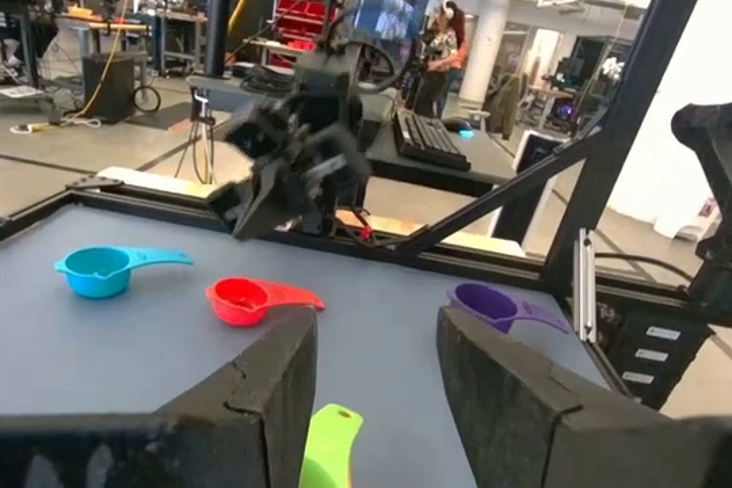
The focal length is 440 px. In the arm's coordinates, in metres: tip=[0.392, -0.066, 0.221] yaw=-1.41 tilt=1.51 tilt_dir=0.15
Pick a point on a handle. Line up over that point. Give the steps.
Handle: pixel (147, 256)
Going straight down, the gripper lands: below the image
Offset right in the image ≈ -0.194 m
Offset up in the image ≈ 0.349 m
Image right, in the arm's axes = (cos(yaw), sin(yaw)) = (cos(-1.41), sin(-1.41)) = (0.160, -0.987)
Image up, in the arm's axes = (-sin(yaw), cos(yaw)) = (0.987, 0.160)
Move = offset right × image right + offset up × image up = -0.194 × (0.160, -0.987) + 0.349 × (0.987, 0.160) = (0.313, 0.247) m
Goal = tip + move = (0.392, -0.066) + (0.313, 0.247) = (0.705, 0.181) m
Length of the move = √(0.313² + 0.247²) = 0.399 m
Lined up before the move (within 0.02 m)? 0.399 ≥ 0.02, so no
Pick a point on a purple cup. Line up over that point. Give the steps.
Purple cup: pixel (495, 307)
Going straight down, the gripper lands: below the image
Offset right in the image ≈ 0.208 m
Offset up in the image ≈ 0.352 m
Image right, in the arm's axes = (cos(yaw), sin(yaw)) = (cos(-1.41), sin(-1.41)) = (0.160, -0.987)
Image up, in the arm's axes = (-sin(yaw), cos(yaw)) = (0.987, 0.160)
Move = offset right × image right + offset up × image up = 0.208 × (0.160, -0.987) + 0.352 × (0.987, 0.160) = (0.381, -0.149) m
Goal = tip + move = (0.392, -0.066) + (0.381, -0.149) = (0.773, -0.215) m
Length of the move = √(0.381² + (-0.149)²) = 0.409 m
Lined up before the move (within 0.02 m)? 0.409 ≥ 0.02, so no
